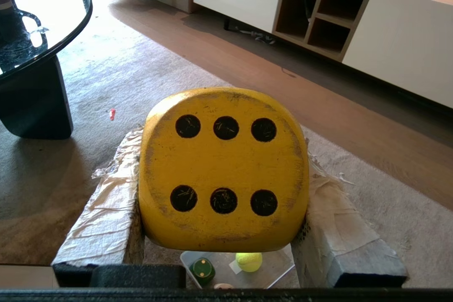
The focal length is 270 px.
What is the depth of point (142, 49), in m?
1.484
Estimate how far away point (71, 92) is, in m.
1.224
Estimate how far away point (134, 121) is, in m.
1.098
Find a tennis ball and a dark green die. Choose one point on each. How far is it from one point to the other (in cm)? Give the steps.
Tennis ball: pixel (249, 262), depth ~ 66.6 cm
Dark green die: pixel (201, 269), depth ~ 65.7 cm
Gap in the image plane ~ 11.9 cm
Depth gap = 66.6 - 65.7 = 0.9 cm
Distance = sqrt(gap in the image plane**2 + depth gap**2) = sqrt(11.9**2 + 0.9**2) = 11.9 cm
